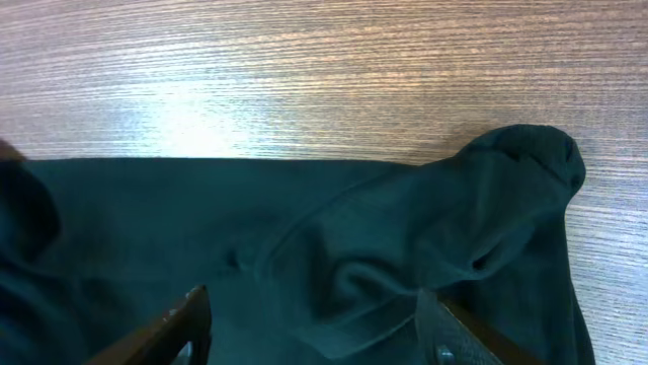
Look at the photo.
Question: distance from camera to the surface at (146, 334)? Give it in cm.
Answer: Estimated at 6 cm.

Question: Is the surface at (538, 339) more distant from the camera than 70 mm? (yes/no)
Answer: Yes.

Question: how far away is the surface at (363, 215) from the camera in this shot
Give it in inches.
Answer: The camera is 8 in from the surface at (363, 215).

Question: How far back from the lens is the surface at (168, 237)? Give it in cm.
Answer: It's roughly 23 cm from the lens.

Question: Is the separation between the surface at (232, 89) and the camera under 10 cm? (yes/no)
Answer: No.

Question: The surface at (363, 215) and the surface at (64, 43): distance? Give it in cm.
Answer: My estimate is 27 cm.

